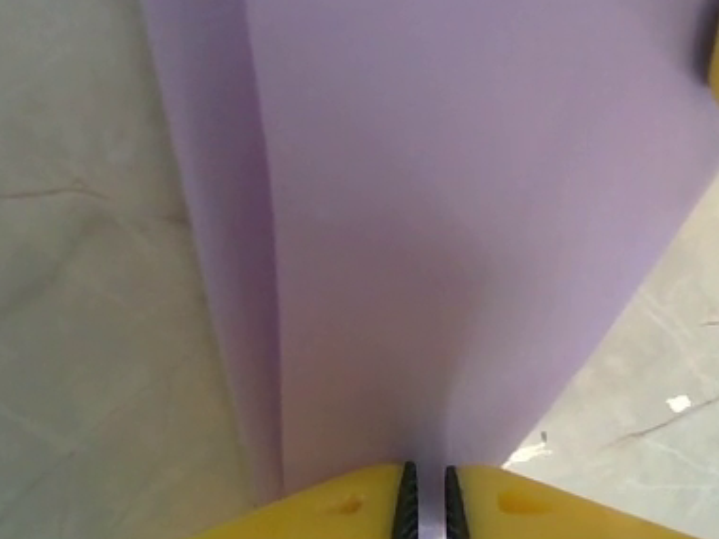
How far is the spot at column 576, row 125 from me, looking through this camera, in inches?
3.2 in
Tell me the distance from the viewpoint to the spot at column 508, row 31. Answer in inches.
2.9 in
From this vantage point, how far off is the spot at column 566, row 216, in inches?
3.4 in
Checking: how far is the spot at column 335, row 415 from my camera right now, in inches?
3.4 in
